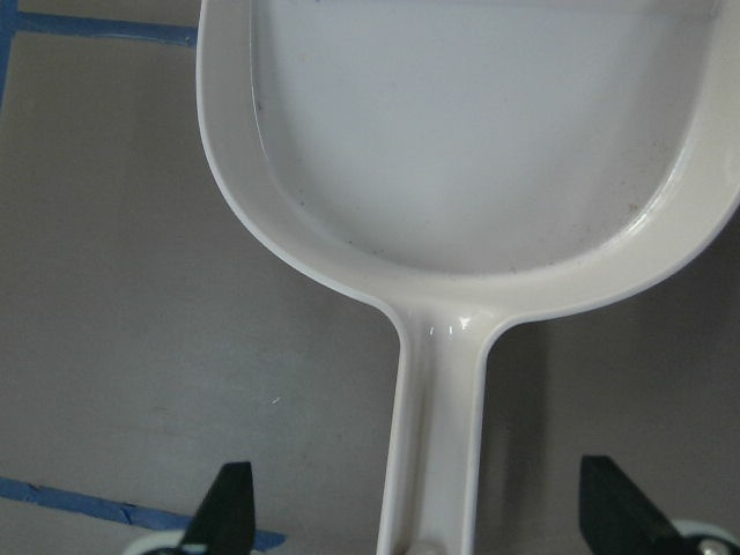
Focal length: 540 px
distance from camera to the point at (339, 32) = 0.255 m
the point at (694, 170) observed depth = 0.230 m
the point at (348, 406) z-depth = 0.254 m
